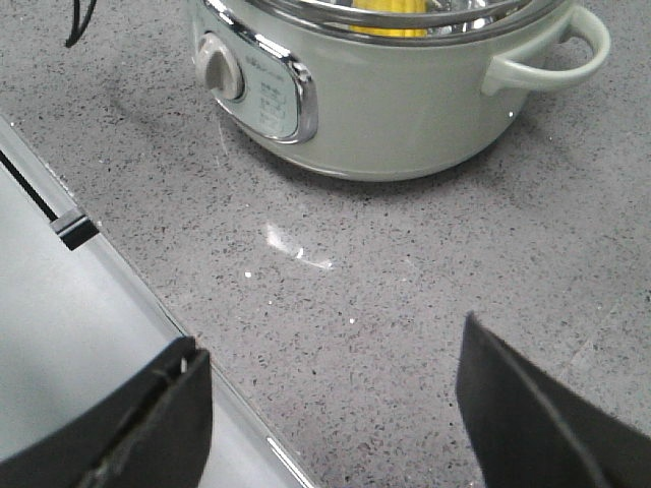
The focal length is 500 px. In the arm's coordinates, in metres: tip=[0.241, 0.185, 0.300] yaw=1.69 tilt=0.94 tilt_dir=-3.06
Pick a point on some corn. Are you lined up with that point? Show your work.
Corn: pixel (391, 32)
Going straight down, the gripper lands at: (316, 479)
Error right in the picture: about 0.032 m
Error up in the picture: about 0.177 m
Picture right, in the arm's axes = (cos(yaw), sin(yaw)) = (cos(1.69), sin(1.69)) = (-0.119, 0.993)
Picture up, in the arm's axes = (-sin(yaw), cos(yaw)) = (-0.993, -0.119)
Move = error right * picture right + error up * picture up = 0.032 * (-0.119, 0.993) + 0.177 * (-0.993, -0.119) = (-0.180, 0.011) m
New position = tip + move = (0.241, 0.185) + (-0.180, 0.011) = (0.061, 0.196) m
Length of the move = sqrt((-0.180)^2 + 0.011^2) = 0.180 m
Lined up (within 0.02 m)? 0.180 >= 0.02, so no
